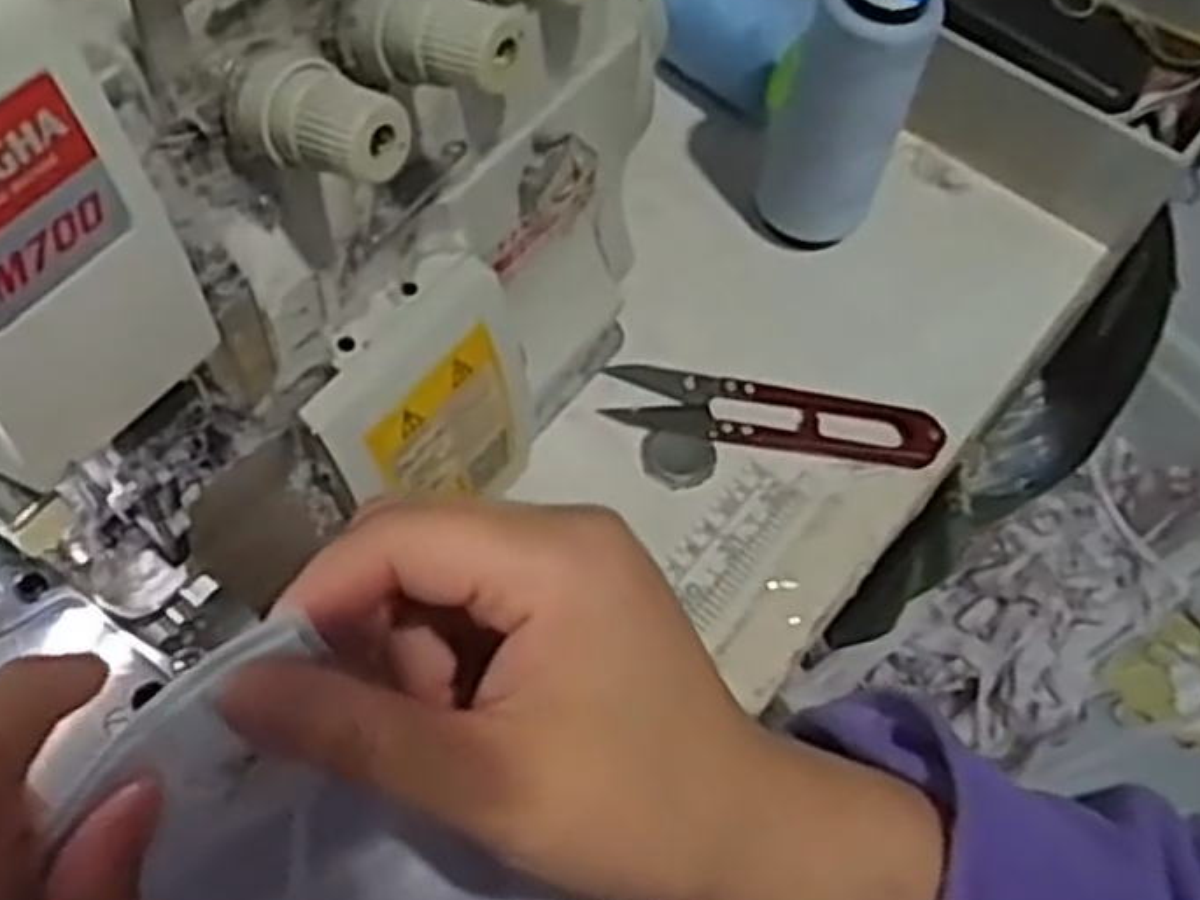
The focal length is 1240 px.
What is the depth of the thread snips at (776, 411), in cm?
44.3
